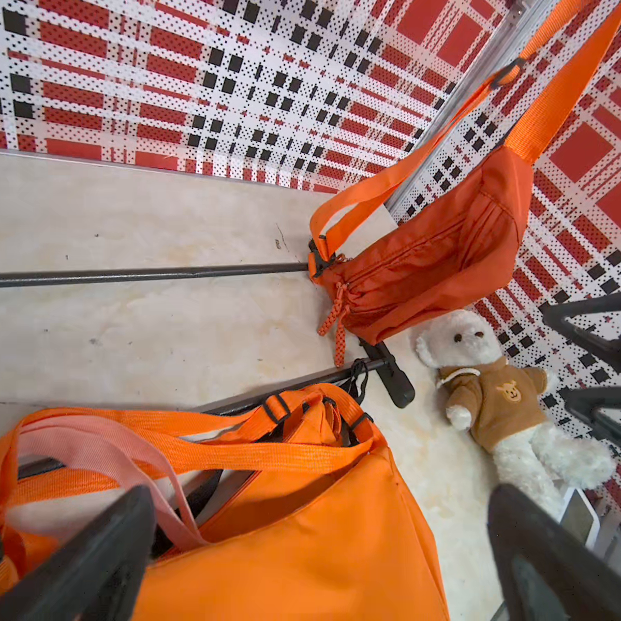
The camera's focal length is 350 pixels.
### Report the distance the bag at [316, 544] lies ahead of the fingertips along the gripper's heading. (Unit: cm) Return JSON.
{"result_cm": 10.9}

